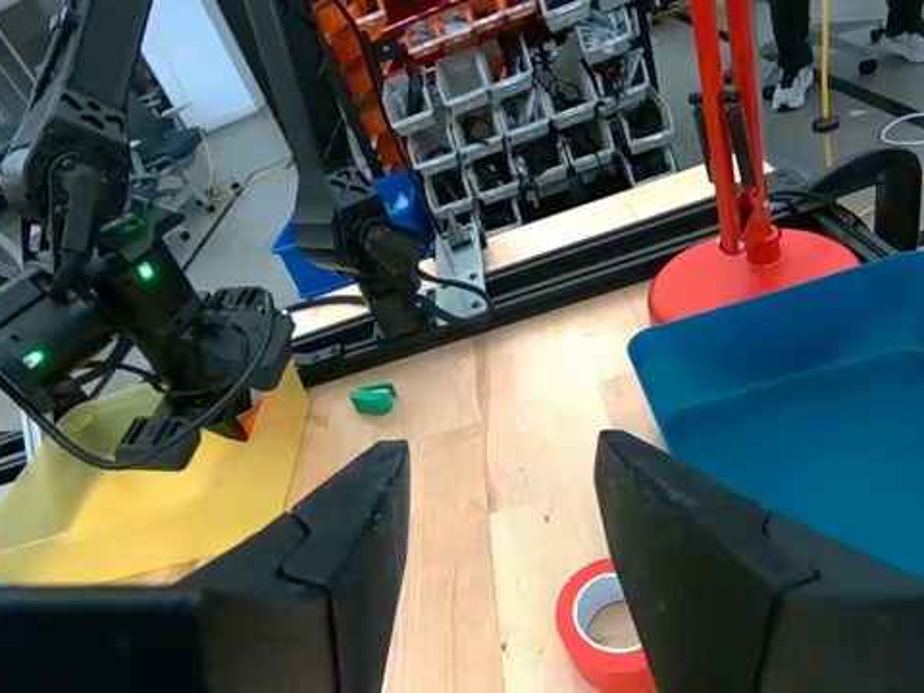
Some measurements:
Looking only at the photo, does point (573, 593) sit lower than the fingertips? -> Yes.
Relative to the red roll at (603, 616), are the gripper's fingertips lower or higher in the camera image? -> Higher.
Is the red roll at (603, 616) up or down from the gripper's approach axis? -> Down.
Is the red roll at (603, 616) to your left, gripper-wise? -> No.
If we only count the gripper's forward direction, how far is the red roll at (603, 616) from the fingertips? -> ~16.5 cm.
